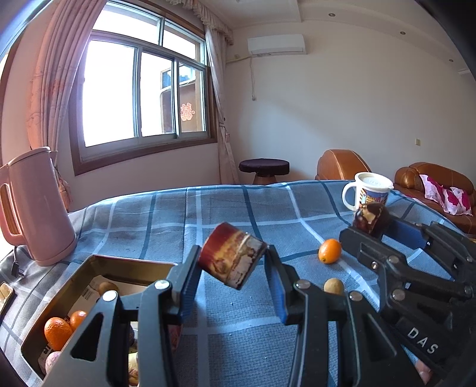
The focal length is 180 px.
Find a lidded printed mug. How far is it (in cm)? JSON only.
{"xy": [369, 193], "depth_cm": 30.5}
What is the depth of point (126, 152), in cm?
111.5
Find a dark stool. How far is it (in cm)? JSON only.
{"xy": [264, 167], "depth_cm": 196.7}
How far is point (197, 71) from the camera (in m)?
1.833
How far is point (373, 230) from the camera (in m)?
0.094
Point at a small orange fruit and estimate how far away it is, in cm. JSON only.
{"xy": [329, 251], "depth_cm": 22.9}
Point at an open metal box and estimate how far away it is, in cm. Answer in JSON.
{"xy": [125, 263], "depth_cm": 19.7}
